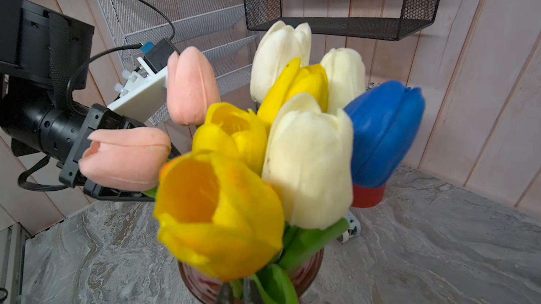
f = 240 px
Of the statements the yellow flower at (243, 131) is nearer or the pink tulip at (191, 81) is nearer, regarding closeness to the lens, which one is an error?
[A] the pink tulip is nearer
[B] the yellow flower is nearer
A
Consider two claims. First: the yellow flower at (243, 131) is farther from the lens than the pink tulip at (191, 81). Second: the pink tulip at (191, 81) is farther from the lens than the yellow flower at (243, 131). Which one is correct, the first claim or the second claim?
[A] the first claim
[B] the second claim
B
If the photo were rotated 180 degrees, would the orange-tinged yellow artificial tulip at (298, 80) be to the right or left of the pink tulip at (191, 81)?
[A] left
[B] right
A
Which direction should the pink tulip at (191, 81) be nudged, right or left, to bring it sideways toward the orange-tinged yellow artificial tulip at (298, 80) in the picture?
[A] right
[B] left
A
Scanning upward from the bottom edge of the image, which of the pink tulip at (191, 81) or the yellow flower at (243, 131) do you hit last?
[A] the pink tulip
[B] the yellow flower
A
